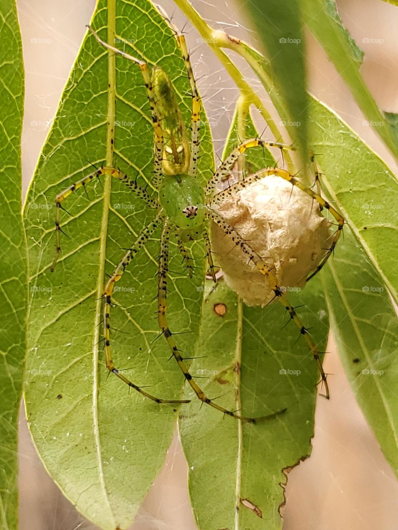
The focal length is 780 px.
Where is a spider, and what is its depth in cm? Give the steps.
Location: (188, 211)
Opposite edges: (168, 20), (229, 415)
Apparent span = √((229 − 168)² + (415 − 20)²) = 400 px
Actual span ≈ 4.4 cm
Depth = focal length × actual span / apparent span = 780 × 4.4 / 400 = 8.6 cm
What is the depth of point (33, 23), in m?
0.091
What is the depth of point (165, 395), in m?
0.087
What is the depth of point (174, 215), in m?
0.086
